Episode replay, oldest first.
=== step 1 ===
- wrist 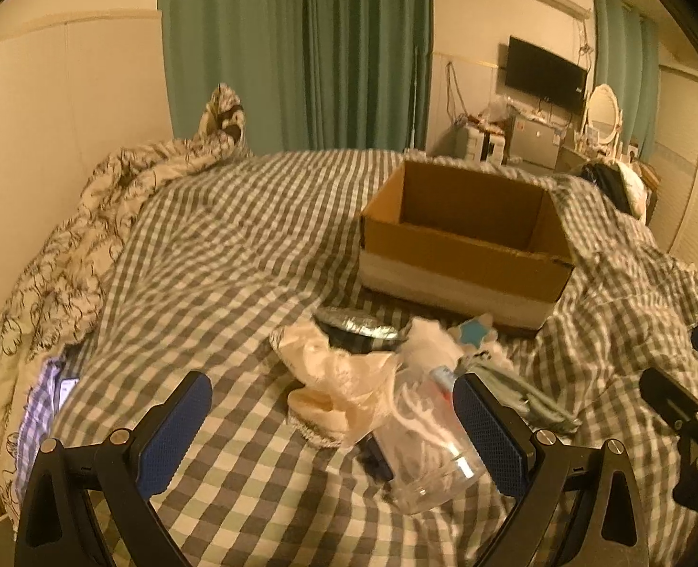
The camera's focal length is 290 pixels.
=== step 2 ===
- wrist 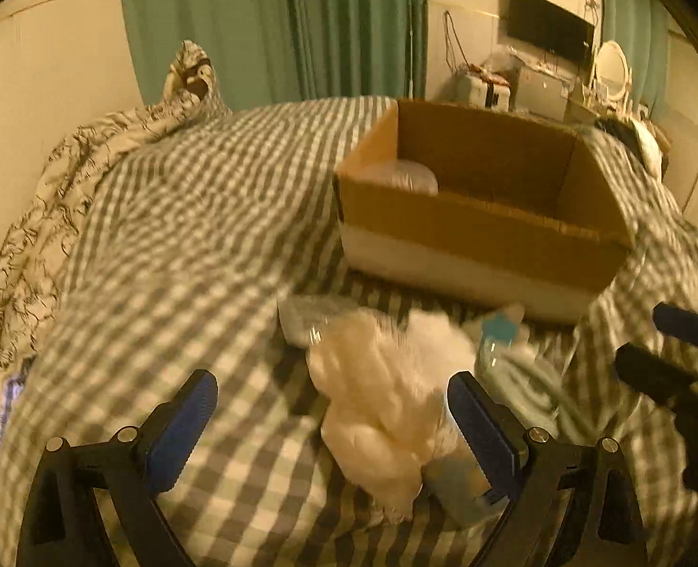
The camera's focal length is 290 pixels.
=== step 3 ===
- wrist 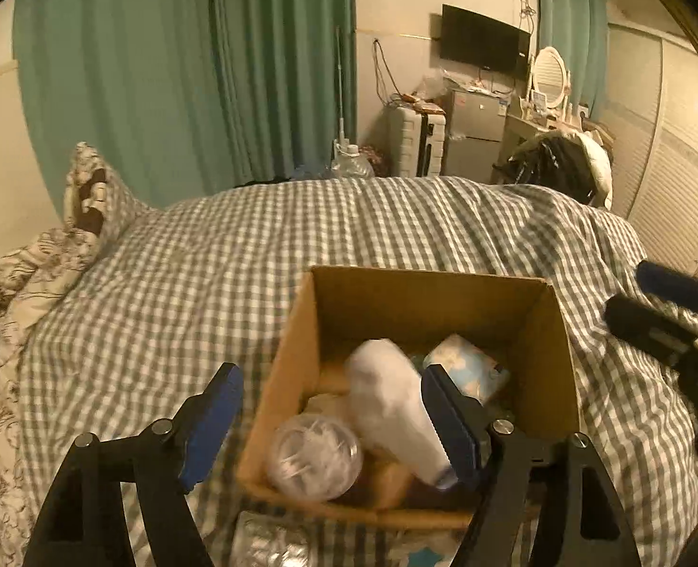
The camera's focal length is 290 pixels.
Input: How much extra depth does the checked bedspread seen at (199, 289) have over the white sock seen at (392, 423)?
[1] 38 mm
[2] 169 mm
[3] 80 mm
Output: 2
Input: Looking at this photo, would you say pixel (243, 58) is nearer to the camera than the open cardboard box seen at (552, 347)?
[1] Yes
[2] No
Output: 2
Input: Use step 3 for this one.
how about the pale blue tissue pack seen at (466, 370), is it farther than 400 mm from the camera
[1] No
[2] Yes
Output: 1
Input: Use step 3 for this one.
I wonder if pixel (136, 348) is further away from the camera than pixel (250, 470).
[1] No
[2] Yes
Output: 2
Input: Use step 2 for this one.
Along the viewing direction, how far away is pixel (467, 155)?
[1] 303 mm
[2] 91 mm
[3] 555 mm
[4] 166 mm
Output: 1
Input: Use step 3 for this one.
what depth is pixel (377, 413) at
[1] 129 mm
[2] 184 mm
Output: 2
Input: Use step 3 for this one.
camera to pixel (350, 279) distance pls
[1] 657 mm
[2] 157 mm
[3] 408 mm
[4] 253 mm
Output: 4
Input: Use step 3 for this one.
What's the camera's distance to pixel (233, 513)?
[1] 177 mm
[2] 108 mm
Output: 1
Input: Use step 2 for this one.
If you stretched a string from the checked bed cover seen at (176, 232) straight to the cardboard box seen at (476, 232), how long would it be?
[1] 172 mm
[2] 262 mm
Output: 2
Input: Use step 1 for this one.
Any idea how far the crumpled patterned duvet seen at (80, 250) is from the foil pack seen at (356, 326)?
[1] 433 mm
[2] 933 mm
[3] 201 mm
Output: 1
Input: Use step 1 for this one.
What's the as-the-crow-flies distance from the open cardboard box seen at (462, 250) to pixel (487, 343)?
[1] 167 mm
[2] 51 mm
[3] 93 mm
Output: 3
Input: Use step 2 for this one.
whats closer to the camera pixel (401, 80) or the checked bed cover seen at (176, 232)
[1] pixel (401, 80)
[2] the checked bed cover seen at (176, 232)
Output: 2
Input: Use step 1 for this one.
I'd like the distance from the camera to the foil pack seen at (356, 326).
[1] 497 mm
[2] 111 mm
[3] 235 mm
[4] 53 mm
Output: 3
